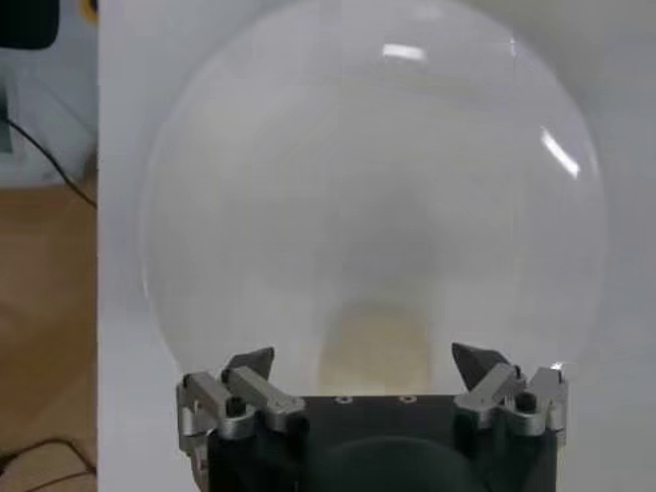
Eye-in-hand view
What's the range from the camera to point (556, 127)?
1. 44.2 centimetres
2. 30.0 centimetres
2

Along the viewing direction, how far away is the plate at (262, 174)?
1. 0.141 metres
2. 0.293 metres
2

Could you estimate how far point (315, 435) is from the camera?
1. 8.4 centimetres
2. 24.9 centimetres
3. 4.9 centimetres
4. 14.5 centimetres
4

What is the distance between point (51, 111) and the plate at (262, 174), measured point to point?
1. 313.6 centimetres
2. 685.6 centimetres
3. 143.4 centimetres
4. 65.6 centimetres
4

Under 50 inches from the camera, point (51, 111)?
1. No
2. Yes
2

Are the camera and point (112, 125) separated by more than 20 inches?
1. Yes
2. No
2

